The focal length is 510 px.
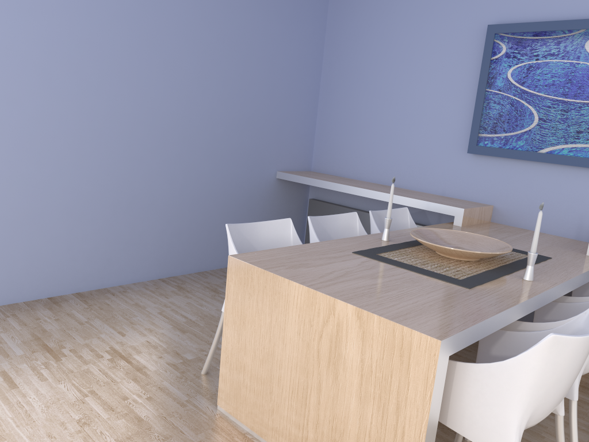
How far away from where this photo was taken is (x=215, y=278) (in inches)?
162

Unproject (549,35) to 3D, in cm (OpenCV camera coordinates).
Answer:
(166, -121, 332)

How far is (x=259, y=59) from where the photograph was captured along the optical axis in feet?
13.9

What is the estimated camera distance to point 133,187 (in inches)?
144

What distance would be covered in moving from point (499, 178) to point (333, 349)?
8.02ft

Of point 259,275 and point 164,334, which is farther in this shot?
point 164,334

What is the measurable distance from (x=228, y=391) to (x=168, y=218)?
1972mm

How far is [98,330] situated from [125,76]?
5.52 feet

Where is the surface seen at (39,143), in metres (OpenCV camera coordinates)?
(-1.57, -0.48, 3.15)

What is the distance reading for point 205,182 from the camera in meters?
4.09

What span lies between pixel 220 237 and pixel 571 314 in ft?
9.05

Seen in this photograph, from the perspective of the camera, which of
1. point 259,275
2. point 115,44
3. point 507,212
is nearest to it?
point 259,275

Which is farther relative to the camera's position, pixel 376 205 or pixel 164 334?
pixel 376 205

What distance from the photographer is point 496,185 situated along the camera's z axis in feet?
12.1

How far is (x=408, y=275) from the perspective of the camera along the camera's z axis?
2.12 meters

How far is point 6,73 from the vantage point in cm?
294

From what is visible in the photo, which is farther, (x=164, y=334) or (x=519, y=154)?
(x=519, y=154)

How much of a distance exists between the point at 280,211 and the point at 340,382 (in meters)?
3.08

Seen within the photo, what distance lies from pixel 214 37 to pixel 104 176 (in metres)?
1.35

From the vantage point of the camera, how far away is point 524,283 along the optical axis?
7.17ft

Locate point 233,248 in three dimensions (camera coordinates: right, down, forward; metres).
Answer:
(-0.28, 0.13, 2.39)

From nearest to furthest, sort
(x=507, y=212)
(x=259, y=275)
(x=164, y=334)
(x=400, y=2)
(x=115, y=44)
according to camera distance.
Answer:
(x=259, y=275) < (x=164, y=334) < (x=115, y=44) < (x=507, y=212) < (x=400, y=2)

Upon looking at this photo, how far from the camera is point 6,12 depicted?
9.45 ft
